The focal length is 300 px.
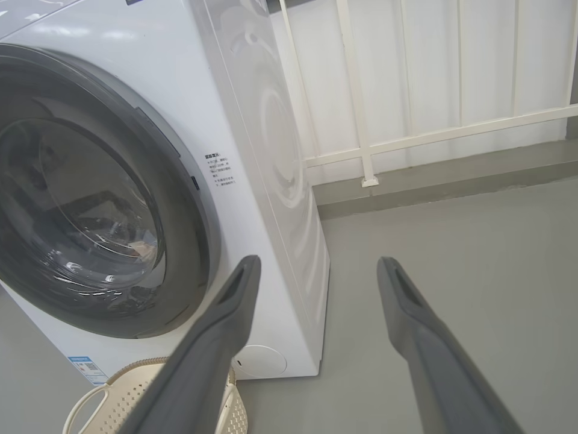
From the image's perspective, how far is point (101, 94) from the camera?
361mm

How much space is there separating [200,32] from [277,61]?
15.71 inches

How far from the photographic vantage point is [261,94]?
0.545 m

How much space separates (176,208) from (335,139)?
3.516 feet

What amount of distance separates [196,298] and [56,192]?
1.075ft

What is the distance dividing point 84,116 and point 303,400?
60.9cm

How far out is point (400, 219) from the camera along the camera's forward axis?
3.773 feet

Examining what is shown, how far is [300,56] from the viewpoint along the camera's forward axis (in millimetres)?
1260

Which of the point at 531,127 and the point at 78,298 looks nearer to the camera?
the point at 78,298

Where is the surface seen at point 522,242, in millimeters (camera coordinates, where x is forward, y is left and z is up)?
(813, -692, -74)

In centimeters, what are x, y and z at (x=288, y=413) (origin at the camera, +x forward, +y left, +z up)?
(56.3, 0.4, -39.6)

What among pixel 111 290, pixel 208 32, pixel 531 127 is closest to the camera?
pixel 208 32

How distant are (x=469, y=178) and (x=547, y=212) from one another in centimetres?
29.9

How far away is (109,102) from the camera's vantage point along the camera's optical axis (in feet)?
1.192

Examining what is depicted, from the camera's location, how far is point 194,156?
0.422 metres

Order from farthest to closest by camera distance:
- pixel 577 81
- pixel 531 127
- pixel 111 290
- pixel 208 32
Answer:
pixel 531 127
pixel 577 81
pixel 111 290
pixel 208 32

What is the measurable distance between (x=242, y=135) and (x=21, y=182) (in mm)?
419

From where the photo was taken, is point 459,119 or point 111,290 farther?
point 459,119

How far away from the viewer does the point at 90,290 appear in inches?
21.95

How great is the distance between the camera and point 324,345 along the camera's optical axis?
69.2 centimetres

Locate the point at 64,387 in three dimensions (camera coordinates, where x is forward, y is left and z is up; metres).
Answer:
(0.806, 0.631, -0.476)

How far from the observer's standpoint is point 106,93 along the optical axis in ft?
1.187

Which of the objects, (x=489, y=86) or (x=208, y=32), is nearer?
(x=208, y=32)
